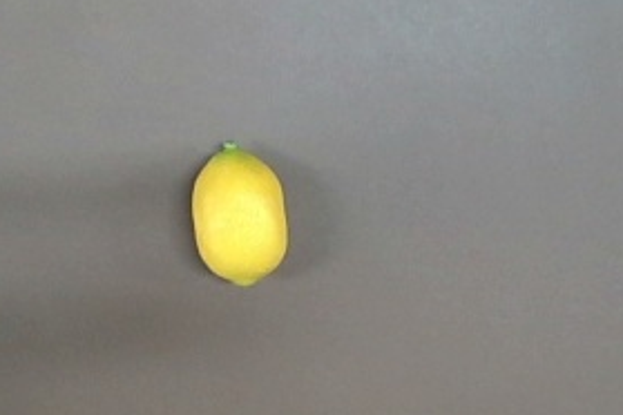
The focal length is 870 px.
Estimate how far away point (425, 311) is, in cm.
59.9
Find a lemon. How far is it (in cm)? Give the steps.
Location: (240, 219)
Endpoints: (230, 141), (247, 283)
Size in pixels = sqrt((247 - 230)**2 + (283 - 141)**2) = 143 px
Actual size ~ 9.3 cm
Distance from the camera = focal length * actual size / size in pixels = 870 * 9.3 / 143 = 56.6 cm
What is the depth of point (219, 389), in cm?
61.2
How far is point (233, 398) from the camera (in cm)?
61.2
